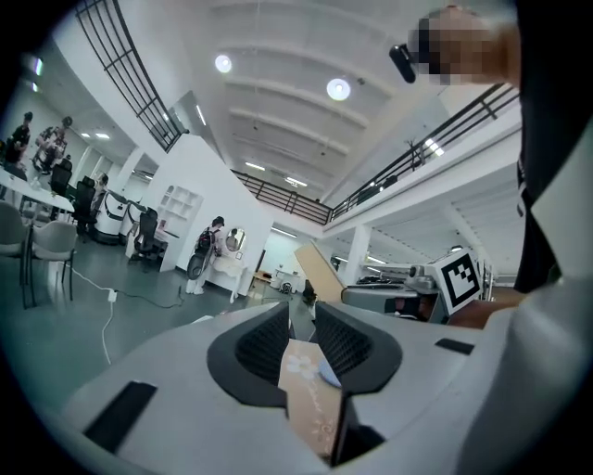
camera distance difference the spot at [398, 226] vs the spot at [195, 303] ... 0.96 meters
viewer distance to the spot at [384, 237] ... 3.38 meters
the spot at [357, 157] vs the spot at [256, 211] closest ... the spot at [256, 211]
distance camera to the spot at [251, 186] ... 5.08 meters
distance camera to the spot at [359, 144] ... 4.43 meters
the spot at [256, 211] → the spot at [195, 303] length ... 2.33 meters
